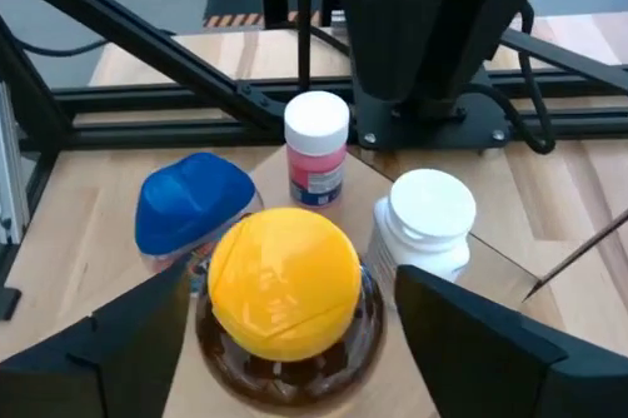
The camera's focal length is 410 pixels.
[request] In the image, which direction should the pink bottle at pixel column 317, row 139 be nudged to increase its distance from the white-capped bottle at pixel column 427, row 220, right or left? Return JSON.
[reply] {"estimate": "left"}
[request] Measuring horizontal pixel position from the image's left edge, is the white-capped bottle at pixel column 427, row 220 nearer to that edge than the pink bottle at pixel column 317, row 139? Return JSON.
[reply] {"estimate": "no"}
